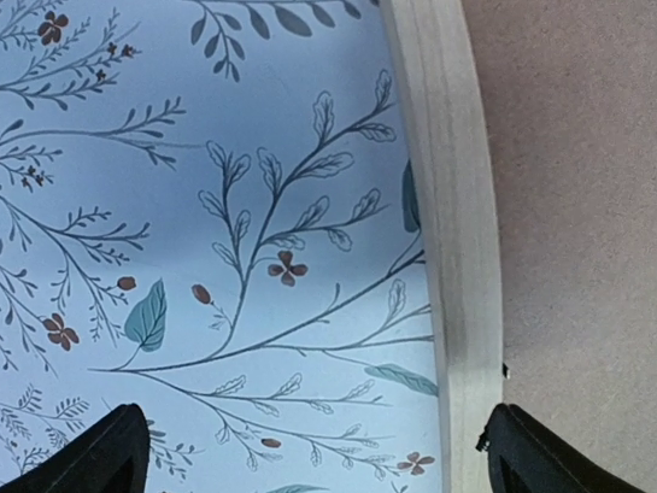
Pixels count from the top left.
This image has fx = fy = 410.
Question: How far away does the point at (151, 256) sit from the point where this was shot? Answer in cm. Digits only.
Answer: 13.8

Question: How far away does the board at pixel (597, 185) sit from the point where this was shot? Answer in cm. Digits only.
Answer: 10.8

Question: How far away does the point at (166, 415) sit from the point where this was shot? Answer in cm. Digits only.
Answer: 15.9

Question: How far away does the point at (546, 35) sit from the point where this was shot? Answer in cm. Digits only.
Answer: 9.6

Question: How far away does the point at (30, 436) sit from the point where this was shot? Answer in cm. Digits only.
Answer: 17.8

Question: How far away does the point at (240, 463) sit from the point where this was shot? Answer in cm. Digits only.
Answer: 16.5

